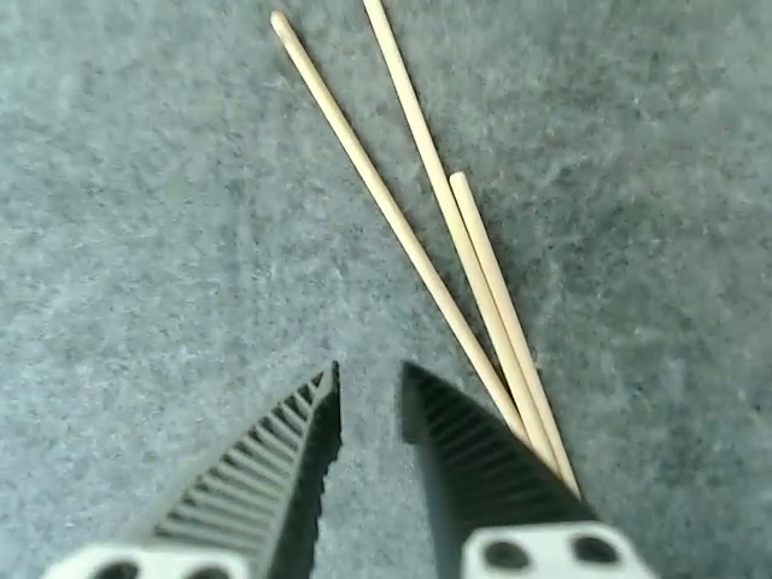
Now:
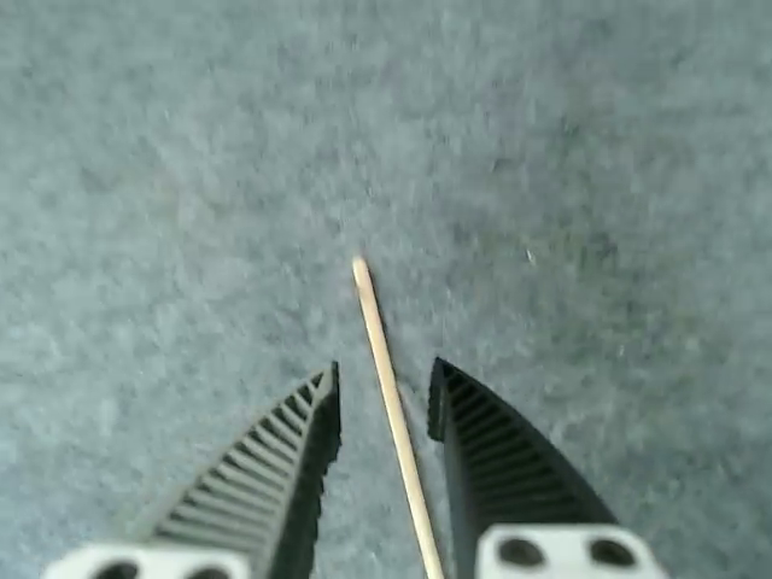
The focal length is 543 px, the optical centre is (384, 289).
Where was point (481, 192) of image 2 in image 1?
out of view
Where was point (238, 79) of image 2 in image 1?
out of view
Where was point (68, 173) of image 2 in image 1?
out of view
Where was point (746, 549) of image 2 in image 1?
[715, 314]
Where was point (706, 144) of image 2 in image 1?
out of view
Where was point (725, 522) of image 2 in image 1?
[701, 285]
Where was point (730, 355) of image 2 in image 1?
[748, 120]
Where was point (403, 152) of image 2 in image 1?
out of view
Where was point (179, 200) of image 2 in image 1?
out of view
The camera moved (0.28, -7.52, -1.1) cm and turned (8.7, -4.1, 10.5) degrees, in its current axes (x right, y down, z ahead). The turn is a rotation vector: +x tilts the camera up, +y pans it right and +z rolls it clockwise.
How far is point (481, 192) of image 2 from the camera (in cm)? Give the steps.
Match in image 1: out of view, so can't triangulate
Depth ≈ 21.8 cm
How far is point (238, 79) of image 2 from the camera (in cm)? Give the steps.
Match in image 1: out of view, so can't triangulate
Depth ≈ 24.6 cm
